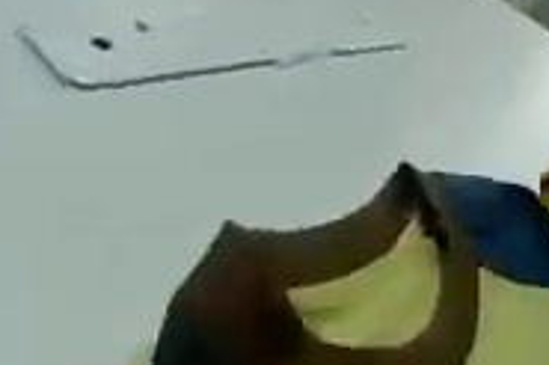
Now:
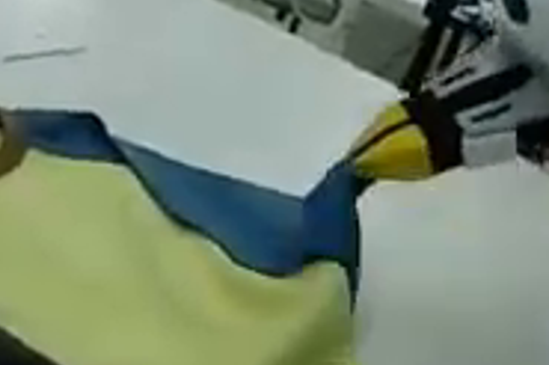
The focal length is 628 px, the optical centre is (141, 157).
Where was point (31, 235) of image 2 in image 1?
out of view
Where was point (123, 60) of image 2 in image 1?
[459, 72]
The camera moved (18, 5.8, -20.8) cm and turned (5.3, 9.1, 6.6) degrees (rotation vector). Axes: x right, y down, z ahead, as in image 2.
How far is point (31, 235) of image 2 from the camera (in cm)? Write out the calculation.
Same point in image 1: out of view, so can't triangulate
Depth ≈ 35.5 cm
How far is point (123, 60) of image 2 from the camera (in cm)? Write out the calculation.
Same point in image 1: (459, 72)
Lens distortion: too large to triangulate
Depth ≈ 66.7 cm
